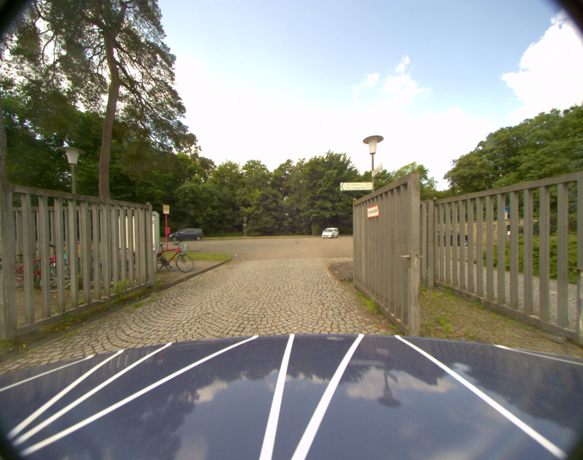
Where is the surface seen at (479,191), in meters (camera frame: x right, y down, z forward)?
(37.49, -8.08, 41.11)

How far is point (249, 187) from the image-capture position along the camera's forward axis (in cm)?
4840

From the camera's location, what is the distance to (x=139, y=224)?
5.07 meters

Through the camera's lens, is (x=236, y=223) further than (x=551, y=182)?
Yes

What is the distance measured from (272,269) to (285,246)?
10426 millimetres

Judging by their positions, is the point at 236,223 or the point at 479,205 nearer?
the point at 479,205

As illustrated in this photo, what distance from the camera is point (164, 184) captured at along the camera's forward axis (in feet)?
128

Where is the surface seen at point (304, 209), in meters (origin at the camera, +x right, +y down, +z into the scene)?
(2.55, -5.09, 45.47)

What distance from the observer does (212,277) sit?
25.6ft

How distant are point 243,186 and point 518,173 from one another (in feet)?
178

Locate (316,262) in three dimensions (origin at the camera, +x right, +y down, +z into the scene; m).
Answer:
(1.19, 1.53, 10.44)

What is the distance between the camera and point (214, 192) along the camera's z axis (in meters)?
42.4

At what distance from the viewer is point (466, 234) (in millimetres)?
4173

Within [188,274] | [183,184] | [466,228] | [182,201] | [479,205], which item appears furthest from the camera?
[183,184]

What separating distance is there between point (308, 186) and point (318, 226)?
914 cm

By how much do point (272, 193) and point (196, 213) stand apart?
57.4 feet

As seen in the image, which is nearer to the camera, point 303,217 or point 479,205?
point 479,205

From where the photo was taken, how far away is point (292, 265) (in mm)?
9725

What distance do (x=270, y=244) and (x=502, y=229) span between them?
19715mm

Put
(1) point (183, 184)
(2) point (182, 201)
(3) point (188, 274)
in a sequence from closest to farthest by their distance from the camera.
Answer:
(3) point (188, 274) → (2) point (182, 201) → (1) point (183, 184)

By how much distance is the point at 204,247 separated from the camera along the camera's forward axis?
70.0 ft

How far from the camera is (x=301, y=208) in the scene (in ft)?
150

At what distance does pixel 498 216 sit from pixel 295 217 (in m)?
45.8
